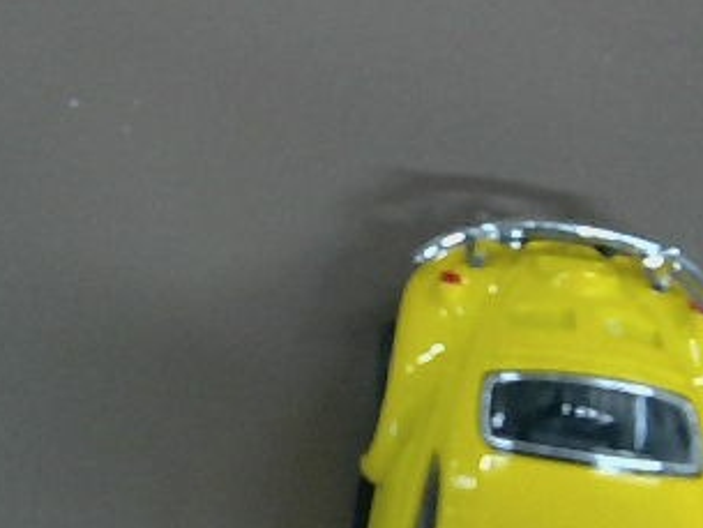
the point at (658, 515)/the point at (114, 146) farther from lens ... The point at (114, 146).
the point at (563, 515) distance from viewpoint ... 124 mm.
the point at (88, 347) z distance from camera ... 161 mm.
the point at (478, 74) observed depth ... 164 mm.
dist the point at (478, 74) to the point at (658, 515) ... 71 mm.
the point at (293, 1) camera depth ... 162 mm.
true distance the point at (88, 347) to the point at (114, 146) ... 31 mm.
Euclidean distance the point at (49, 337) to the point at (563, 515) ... 82 mm.
